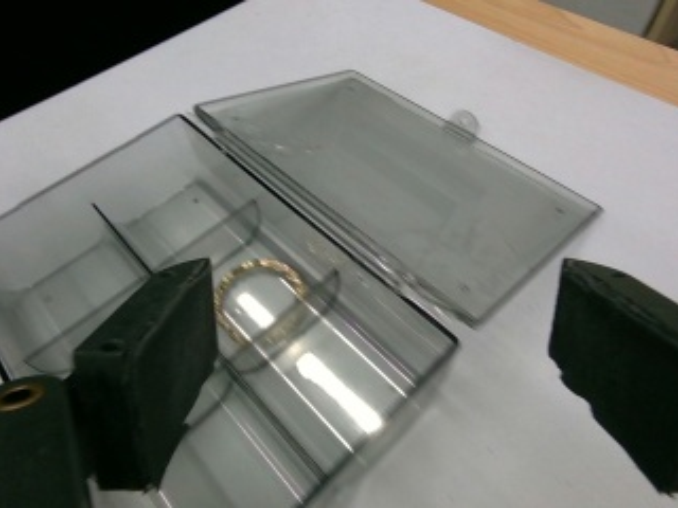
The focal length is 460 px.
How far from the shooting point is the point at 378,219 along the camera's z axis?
24.1 cm

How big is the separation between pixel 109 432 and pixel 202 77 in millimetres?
311

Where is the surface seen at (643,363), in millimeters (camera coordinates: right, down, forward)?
(47, 17, 70)

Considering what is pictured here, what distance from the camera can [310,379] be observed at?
195 mm

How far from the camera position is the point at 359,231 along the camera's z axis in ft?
0.614

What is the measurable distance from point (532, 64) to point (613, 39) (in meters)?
0.104

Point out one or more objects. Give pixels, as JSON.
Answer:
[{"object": "gold bracelet", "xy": [259, 293]}]

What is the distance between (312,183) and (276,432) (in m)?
0.106

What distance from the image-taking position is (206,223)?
0.250 metres

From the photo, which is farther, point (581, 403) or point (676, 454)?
point (581, 403)

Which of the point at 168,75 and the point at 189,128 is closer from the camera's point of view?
the point at 189,128

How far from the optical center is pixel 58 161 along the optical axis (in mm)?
289

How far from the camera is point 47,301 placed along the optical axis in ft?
0.746

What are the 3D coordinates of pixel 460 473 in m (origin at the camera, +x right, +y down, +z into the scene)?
(0.045, 0.082, 0.171)

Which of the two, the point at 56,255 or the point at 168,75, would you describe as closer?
the point at 56,255

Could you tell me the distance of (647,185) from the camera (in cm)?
24.2

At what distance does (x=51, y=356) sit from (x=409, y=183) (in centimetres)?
19.2

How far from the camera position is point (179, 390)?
3.18 inches
